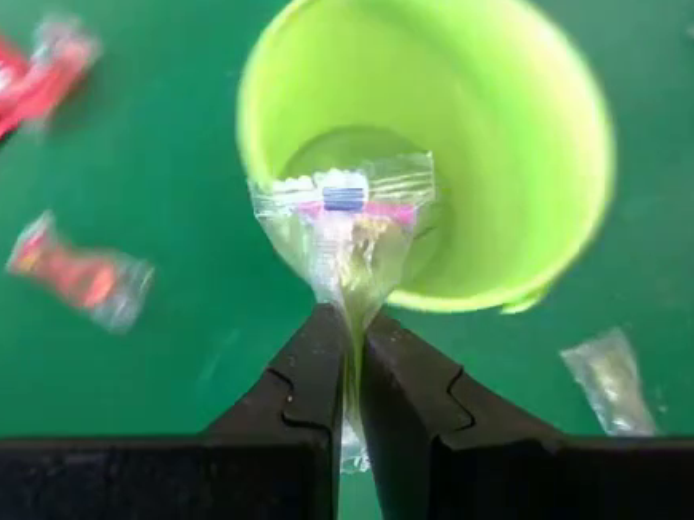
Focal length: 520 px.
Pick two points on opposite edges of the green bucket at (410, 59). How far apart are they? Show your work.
Actual span ≈ 14.6 cm
Opposite edges: (291, 2), (575, 256)
Apparent span = √((575 - 291)² + (256 - 2)²) = 381 px
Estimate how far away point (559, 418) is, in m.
0.29
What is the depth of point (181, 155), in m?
0.30
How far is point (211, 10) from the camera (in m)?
0.33
